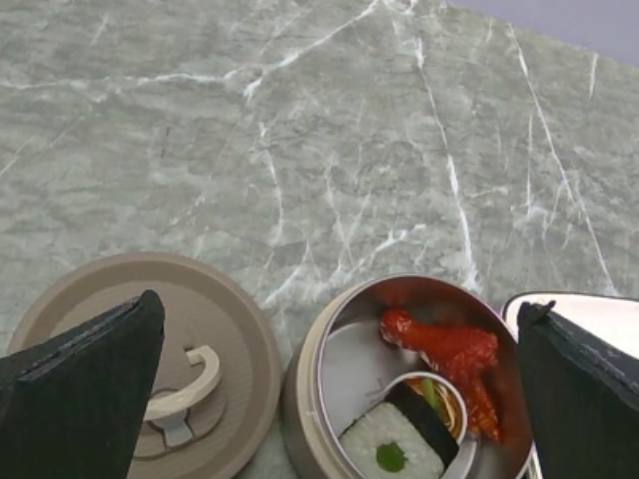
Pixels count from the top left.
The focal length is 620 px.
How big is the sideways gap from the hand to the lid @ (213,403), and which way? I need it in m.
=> 0.060 m left.
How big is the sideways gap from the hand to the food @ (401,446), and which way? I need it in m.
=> 0.023 m right.
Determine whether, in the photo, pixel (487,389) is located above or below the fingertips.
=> Below.
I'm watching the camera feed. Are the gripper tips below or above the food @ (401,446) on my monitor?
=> Above.
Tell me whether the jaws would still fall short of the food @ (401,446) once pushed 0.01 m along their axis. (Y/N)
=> Y.
